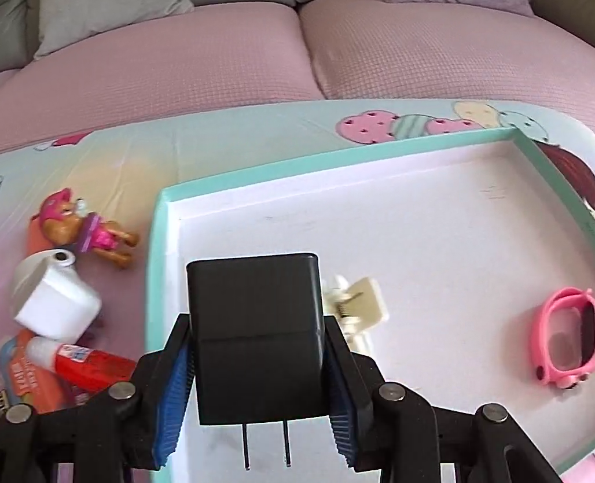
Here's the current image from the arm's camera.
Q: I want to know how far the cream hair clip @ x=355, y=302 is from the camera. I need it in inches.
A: Around 5.9 in
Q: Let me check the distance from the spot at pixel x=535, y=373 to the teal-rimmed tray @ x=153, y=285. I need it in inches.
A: Around 8.8 in
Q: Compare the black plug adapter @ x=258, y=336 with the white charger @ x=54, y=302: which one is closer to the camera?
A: The black plug adapter
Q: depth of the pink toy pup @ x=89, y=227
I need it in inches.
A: Around 7.9 in
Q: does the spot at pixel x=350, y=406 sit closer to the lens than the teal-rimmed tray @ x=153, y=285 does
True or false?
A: True
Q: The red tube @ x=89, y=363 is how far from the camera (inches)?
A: Around 6.2 in
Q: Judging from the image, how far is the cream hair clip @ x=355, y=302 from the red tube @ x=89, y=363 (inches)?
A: Around 5.5 in
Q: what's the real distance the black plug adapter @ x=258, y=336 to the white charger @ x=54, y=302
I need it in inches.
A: Around 5.6 in
